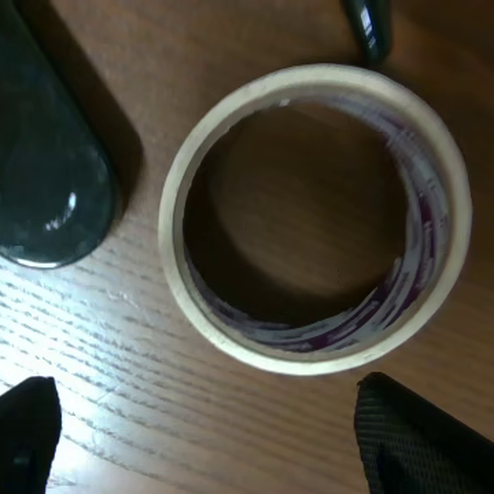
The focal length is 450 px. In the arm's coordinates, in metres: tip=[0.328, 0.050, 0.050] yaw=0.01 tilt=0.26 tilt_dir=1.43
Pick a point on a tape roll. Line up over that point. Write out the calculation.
Tape roll: at (324, 347)
Going straight down, the gripper lands at: (197, 339)
Offset right in the picture: about 0.040 m
Offset up in the picture: about -0.004 m
Picture right, in the arm's axes = (cos(yaw), sin(yaw)) = (cos(0.01), sin(0.01)) = (1.000, 0.010)
Picture up, in the arm's axes = (-sin(yaw), cos(yaw)) = (-0.010, 1.000)
Move = offset right * picture right + offset up * picture up = 0.040 * (1.000, 0.010) + (-0.004) * (-0.010, 1.000) = (0.040, -0.004) m
Target = tip + move = (0.328, 0.050) + (0.040, -0.004) = (0.368, 0.046) m
Length of the move = sqrt(0.040^2 + (-0.004)^2) = 0.040 m
Lined up to begin with (within 0.02 m)? 0.040 >= 0.02, so no
